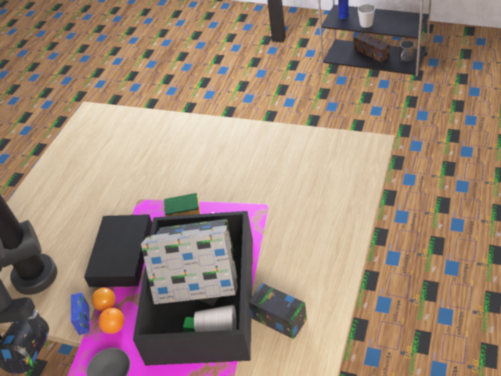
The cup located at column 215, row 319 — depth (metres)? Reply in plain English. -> 1.5 m, roughly.
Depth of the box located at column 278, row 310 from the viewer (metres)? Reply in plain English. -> 1.5 m from the camera.
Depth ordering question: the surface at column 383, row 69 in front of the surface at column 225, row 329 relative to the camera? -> No.
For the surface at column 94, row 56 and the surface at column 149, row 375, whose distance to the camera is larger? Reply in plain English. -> It would be the surface at column 94, row 56.
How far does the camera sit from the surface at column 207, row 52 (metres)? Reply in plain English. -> Depth: 3.6 m.
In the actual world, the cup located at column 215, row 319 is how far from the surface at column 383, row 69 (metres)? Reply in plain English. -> Best guess: 2.1 m.
